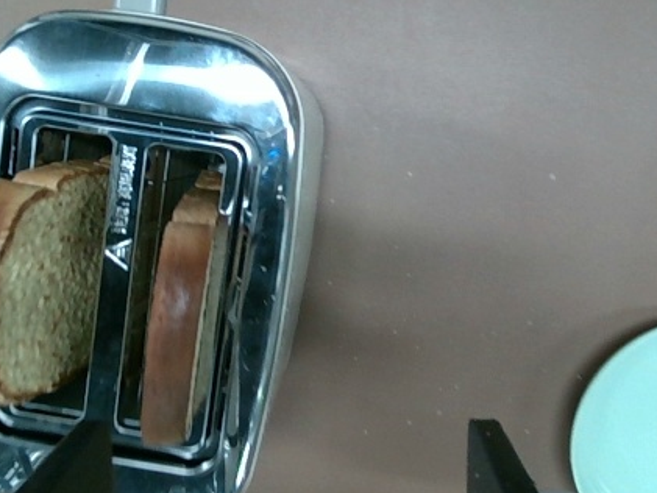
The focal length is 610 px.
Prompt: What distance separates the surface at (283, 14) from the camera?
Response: 433 mm.

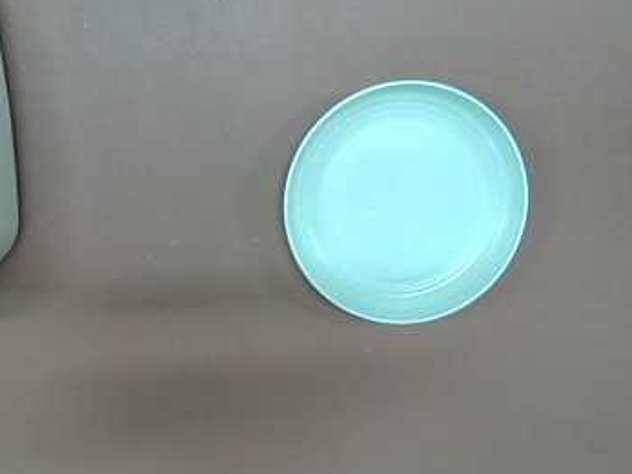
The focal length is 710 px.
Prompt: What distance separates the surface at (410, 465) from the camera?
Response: 651 mm.

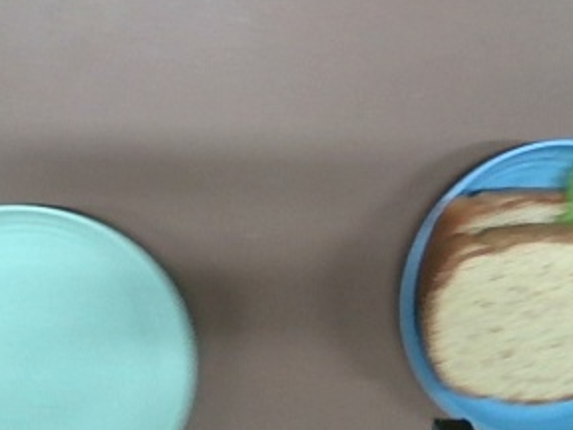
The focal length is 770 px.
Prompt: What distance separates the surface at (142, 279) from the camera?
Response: 460 mm.

